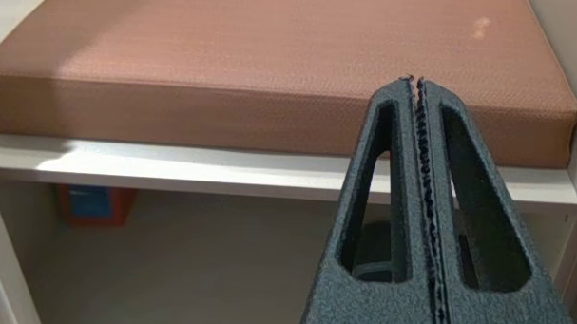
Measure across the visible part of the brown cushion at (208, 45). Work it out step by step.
Actual size ~ 66.4 cm
Endpoints: (11, 32), (561, 69)
Size in the image = sqrt((561 - 11)**2 + (69 - 32)**2) = 551 px
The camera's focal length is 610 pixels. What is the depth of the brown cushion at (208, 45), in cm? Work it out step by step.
Depth = focal length * actual size / size in the image = 610 * 66.4 / 551 = 73.5 cm
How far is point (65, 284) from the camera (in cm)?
97.1
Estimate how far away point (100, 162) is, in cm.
68.7
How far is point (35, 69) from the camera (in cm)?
67.1
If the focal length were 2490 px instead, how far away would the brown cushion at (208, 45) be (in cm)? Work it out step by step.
Depth = focal length * actual size / size in the image = 2490 * 66.4 / 551 = 300.1 cm
